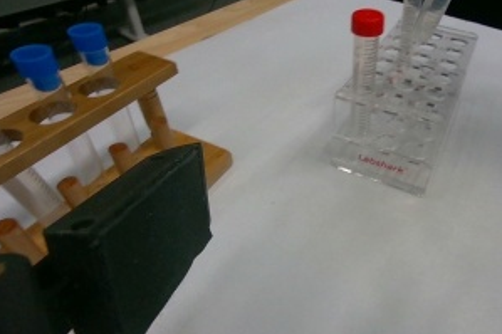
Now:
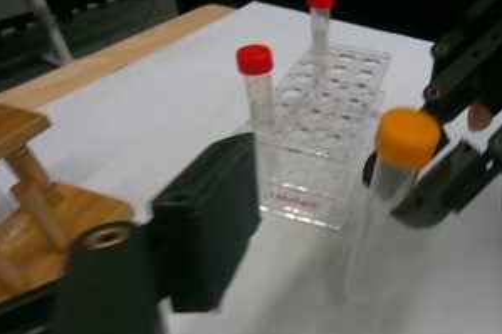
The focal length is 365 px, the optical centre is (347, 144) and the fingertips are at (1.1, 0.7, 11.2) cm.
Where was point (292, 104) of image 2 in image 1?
[386, 73]
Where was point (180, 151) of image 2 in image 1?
[270, 113]
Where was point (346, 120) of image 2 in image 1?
[439, 91]
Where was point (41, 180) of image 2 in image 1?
[165, 121]
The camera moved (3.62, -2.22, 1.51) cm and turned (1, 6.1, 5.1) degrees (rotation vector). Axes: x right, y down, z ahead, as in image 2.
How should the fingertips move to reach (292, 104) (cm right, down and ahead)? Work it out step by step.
Same point in image 1: (386, 73)
Lens distortion: small
Corrected for the turn = (386, 73) rotated by (-1, -6.1, -5.1) degrees = (341, 78)
Disparity in x = 341 - 292 = 49 px
Pixels from centre = 341 - 347 = -6 px
Depth = (focal length * move right - pixels from centre * move ahead) / disparity = (365 * 3.62 - (-6) * 1.51) / 49 = (1321.3 - (-9.06)) / 49 = 1330.36 / 49 = 27.2 cm
Right of the camera = (x - centre x) * depth / focal length = (292 - 347) * 27.2 / 365 = -4.1 cm
Down from the camera = (y - centre y) * depth / focal length = (104 - 144) * 27.2 / 365 = -3.0 cm
From the fingertips = (right, down, depth) - fingertips = (-4.1, -3.0, 27.2) - (1.1, 0.7, 11.2) = (-5.2, -3.7, 16.0) cm
Between the fingers? no
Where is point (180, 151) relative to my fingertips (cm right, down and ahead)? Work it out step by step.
Same point in image 1: (270, 113)
Lens distortion: small
Corrected for the turn = (270, 113) rotated by (-1, -6.1, -5.1) degrees = (226, 128)
Disparity in x = 226 - 180 = 46 px
Pixels from centre = 226 - 347 = -121 px
Depth = (focal length * move right - pixels from centre * move ahead) / disparity = (365 * 3.62 - (-121) * 1.51) / 46 = (1321.3 - (-182.71)) / 46 = 1504.01 / 46 = 32.7 cm
Right of the camera = (x - centre x) * depth / focal length = (180 - 347) * 32.7 / 365 = -15.0 cm
Down from the camera = (y - centre y) * depth / focal length = (151 - 144) * 32.7 / 365 = 0.6 cm
From the fingertips = (right, down, depth) - fingertips = (-15.0, 0.6, 32.7) - (1.1, 0.7, 11.2) = (-16.1, -0.1, 21.5) cm
Between the fingers? no
